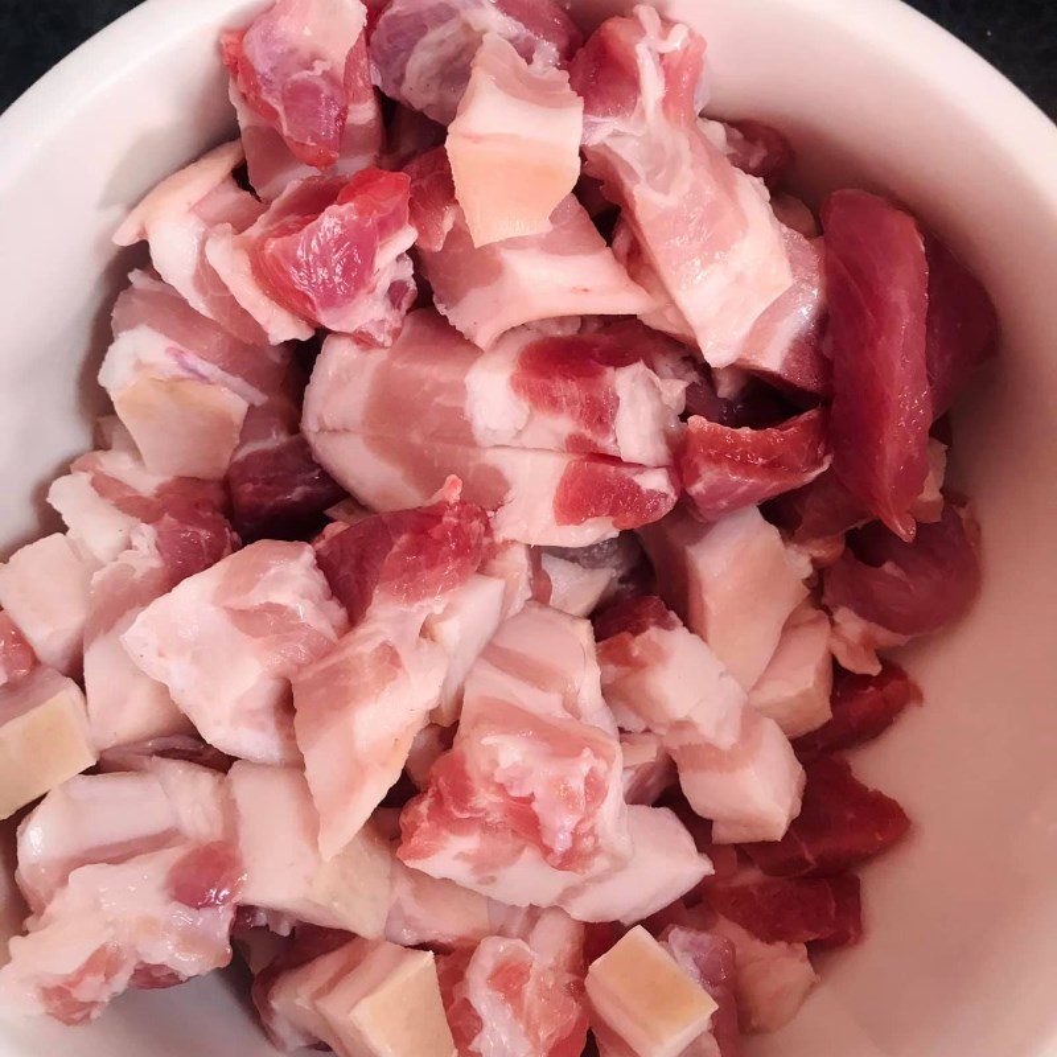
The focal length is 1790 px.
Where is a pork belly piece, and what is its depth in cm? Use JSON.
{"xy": [502, 391], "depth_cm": 25.1}
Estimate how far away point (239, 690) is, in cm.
24.6
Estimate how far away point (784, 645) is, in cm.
27.3
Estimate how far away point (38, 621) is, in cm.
25.4
